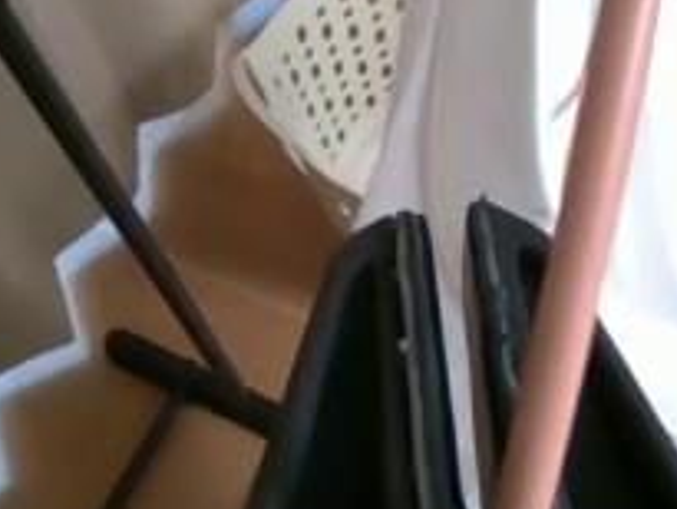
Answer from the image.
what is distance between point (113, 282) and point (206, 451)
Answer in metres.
Estimated: 0.27 meters.
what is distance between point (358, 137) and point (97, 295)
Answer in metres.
Estimated: 0.44 meters.
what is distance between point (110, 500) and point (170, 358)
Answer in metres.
Estimated: 0.19 meters.
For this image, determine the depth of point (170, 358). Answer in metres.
1.33 meters.
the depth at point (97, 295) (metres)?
Close to 1.42 meters.
